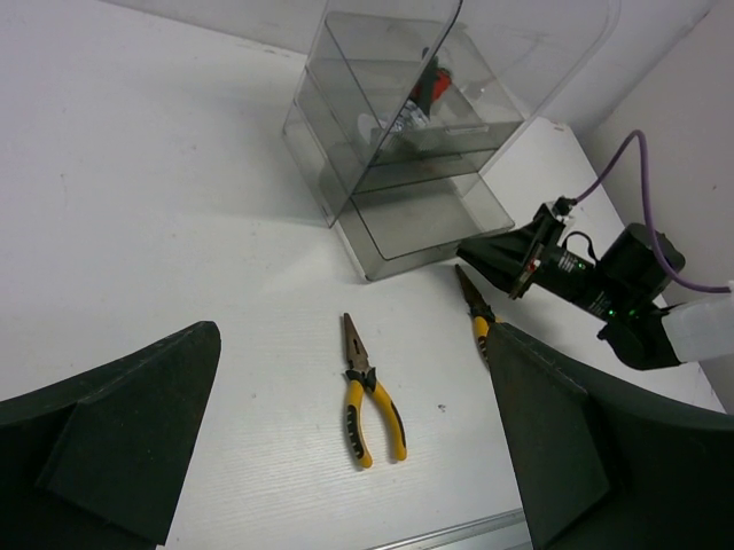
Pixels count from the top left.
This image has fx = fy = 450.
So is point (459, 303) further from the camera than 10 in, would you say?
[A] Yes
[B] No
[A] Yes
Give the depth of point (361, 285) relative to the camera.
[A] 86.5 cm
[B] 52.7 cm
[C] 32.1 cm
[B] 52.7 cm
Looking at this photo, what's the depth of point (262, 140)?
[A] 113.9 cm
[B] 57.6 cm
[B] 57.6 cm
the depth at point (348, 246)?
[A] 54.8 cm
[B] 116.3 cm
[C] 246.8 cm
[A] 54.8 cm
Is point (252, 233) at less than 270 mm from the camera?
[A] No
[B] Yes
[A] No
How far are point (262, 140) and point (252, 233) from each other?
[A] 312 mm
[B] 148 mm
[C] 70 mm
[B] 148 mm
